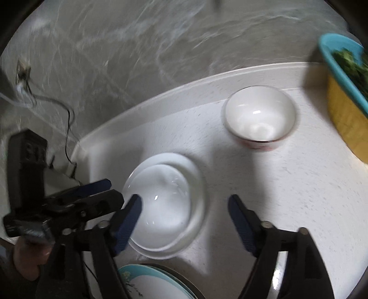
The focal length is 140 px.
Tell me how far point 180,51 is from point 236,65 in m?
0.10

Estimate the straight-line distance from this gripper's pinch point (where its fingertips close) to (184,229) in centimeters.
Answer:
7.5

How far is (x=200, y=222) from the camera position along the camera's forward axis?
17.6cm

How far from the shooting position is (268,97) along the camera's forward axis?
0.611ft

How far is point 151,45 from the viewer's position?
18.1 cm

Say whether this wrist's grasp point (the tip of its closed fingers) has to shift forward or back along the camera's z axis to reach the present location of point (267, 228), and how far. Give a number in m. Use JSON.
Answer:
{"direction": "back", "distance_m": 0.070}

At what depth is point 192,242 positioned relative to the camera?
0.17 metres

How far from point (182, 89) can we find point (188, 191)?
20.4 centimetres

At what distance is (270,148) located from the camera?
0.18 metres

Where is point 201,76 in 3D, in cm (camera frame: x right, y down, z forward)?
(3.2, -16.1, 23.9)

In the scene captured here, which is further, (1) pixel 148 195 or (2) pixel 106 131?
(2) pixel 106 131

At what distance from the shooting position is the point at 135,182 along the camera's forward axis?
0.24 metres

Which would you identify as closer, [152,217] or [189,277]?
[189,277]

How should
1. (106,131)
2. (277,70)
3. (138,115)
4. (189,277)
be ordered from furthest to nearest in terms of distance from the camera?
(106,131)
(138,115)
(277,70)
(189,277)

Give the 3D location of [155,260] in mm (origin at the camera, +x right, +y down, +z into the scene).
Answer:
(-49, 170, 184)

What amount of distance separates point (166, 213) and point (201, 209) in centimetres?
5.5

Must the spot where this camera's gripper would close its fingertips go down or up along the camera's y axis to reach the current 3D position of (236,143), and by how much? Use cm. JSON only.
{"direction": "up", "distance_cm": 6.2}

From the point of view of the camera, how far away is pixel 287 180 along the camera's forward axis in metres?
0.15

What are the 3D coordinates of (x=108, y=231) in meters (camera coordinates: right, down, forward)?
(-0.044, 0.042, 0.063)

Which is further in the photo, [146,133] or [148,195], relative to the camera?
[146,133]

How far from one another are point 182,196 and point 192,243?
0.241ft

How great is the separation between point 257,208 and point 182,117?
23.8 cm

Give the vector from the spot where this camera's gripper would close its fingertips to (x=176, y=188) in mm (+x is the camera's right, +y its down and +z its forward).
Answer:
(-13, 8, 74)

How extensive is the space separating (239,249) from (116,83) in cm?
38.1

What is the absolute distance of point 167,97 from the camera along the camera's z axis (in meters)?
0.28

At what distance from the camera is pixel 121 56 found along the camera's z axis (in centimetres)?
19.5

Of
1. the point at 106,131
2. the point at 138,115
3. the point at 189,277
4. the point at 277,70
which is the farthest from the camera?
the point at 106,131
